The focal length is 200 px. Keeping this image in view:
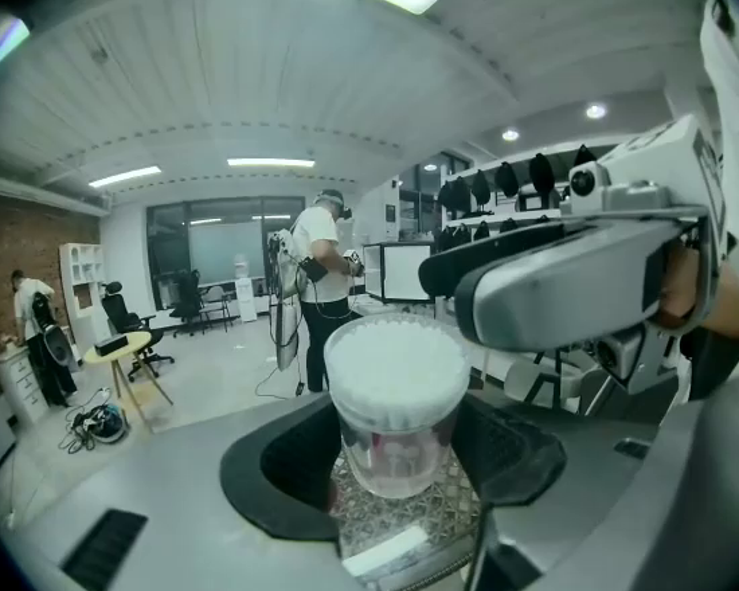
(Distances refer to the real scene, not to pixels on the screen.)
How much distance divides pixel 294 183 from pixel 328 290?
4.01 meters

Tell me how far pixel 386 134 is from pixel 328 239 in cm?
242.4

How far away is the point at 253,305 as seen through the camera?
379.3cm

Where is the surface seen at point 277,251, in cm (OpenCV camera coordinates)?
(-56.0, -26.2, 117.9)

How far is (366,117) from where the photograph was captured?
203.1 cm

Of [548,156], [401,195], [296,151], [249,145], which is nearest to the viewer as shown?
[548,156]

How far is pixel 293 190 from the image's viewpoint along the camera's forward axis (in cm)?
409.7

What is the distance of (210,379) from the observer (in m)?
1.86

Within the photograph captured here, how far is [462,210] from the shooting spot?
61.92 inches

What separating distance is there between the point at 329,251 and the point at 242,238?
3.93 m

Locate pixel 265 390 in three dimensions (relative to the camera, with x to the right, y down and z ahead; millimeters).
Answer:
(-993, 885, 1734)

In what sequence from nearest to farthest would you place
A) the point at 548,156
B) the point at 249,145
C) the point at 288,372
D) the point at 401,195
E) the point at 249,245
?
the point at 548,156
the point at 288,372
the point at 249,145
the point at 249,245
the point at 401,195

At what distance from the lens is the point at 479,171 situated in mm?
1314

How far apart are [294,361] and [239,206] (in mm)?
3643

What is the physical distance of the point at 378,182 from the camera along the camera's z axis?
4006 mm

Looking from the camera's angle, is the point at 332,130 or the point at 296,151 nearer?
the point at 332,130

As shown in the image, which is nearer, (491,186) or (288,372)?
(491,186)

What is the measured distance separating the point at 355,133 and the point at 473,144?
523.2cm

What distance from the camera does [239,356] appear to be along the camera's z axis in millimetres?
2392

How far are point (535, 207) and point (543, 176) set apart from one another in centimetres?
25.0

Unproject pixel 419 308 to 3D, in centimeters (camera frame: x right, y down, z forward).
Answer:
(41.9, 10.7, 165.3)

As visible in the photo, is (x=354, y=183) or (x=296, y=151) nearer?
(x=296, y=151)

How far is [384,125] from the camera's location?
2201mm
